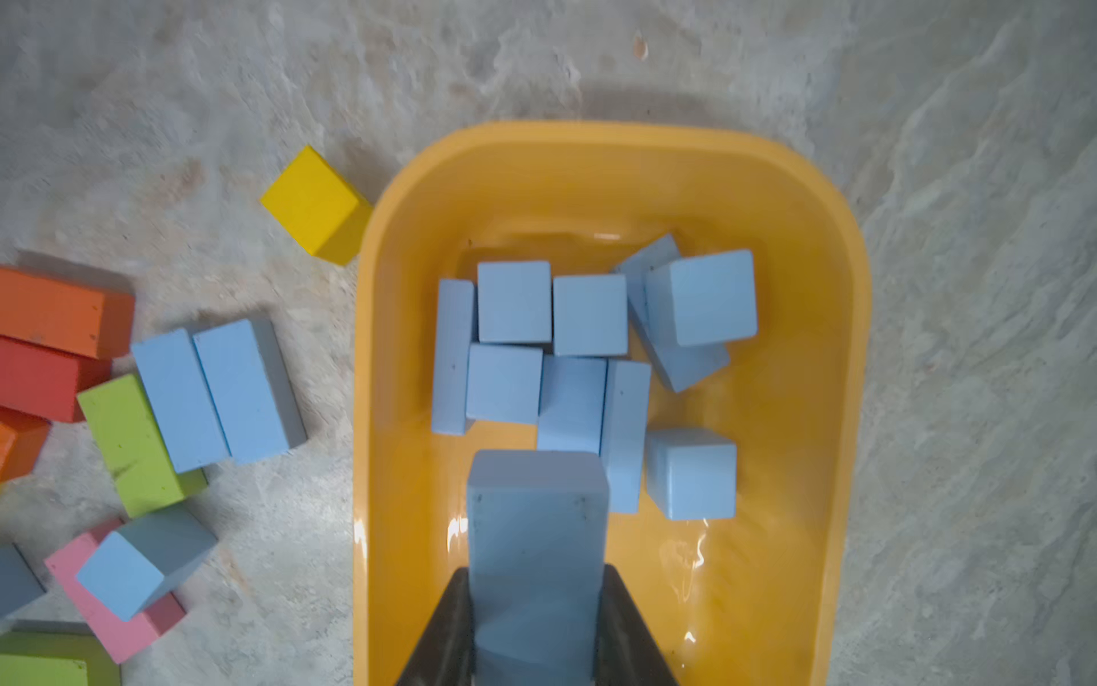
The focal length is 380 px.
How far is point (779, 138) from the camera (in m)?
0.182
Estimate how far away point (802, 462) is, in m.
0.141
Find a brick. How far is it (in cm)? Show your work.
Position in the image: (536, 503)
Edge pixels: (468, 568), (603, 568)
Apparent span = 603 − 468 = 135 px
Actual span ≈ 2.7 cm
Depth = focal length × actual span / apparent span = 380 × 2.7 / 135 = 7.6 cm
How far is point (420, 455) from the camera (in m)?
0.172
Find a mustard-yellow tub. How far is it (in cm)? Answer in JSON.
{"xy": [843, 357], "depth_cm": 12.5}
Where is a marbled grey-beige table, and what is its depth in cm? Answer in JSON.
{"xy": [949, 178], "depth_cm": 18.1}
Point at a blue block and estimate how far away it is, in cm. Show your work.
Position in the image: (587, 314)
Edge pixels: (553, 315), (627, 315)
Apparent span = 627 − 553 = 74 px
Actual span ≈ 3.0 cm
Depth = focal length × actual span / apparent span = 380 × 3.0 / 74 = 15.4 cm
